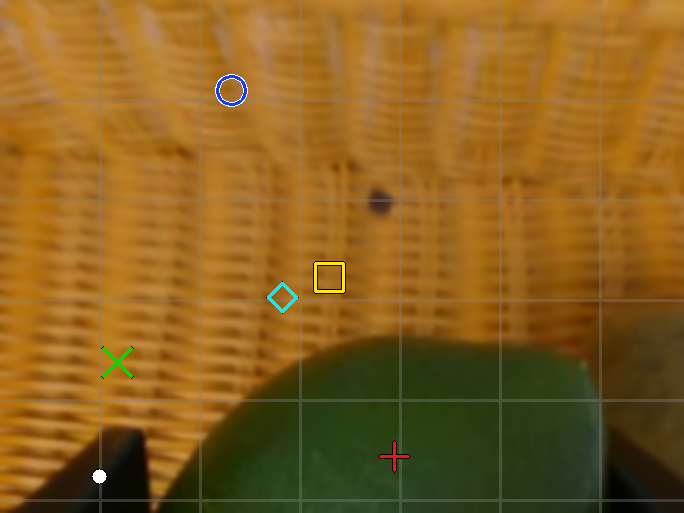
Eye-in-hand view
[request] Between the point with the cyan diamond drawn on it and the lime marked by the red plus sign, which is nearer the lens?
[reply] the lime marked by the red plus sign
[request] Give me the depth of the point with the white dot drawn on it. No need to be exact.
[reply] 10 cm
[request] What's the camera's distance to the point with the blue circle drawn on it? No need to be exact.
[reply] 21 cm
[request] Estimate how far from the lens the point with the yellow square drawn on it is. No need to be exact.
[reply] 22 cm
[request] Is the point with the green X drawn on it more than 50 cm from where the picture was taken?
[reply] nope
